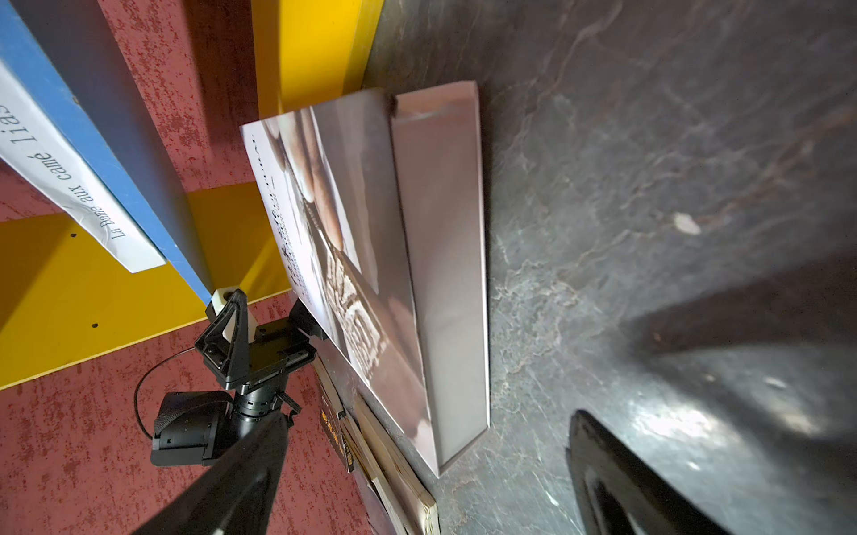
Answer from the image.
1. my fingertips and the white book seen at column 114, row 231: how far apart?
25.7cm away.
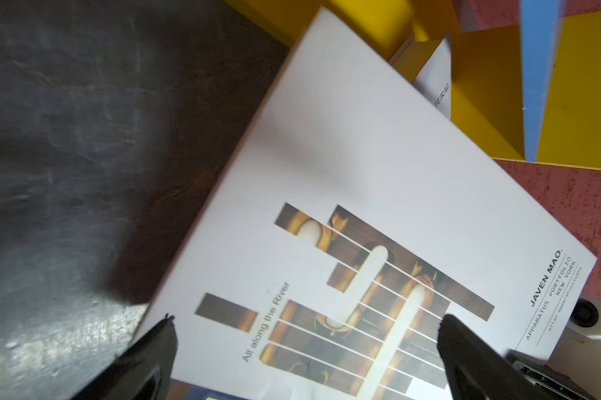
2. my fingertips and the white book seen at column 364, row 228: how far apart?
5.9cm away.
